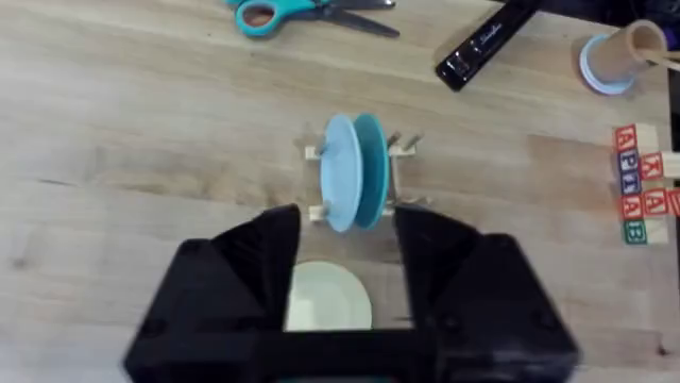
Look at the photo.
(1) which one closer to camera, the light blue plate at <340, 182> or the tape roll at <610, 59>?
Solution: the light blue plate
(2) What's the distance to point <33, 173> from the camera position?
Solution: ~0.39 m
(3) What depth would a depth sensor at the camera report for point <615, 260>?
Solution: ~0.48 m
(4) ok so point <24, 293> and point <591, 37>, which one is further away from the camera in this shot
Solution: point <591, 37>
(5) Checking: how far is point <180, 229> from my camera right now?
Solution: ~0.41 m
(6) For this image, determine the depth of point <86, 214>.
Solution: ~0.39 m
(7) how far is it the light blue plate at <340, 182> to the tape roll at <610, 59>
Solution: ~0.38 m
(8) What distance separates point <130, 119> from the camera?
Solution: ~0.42 m
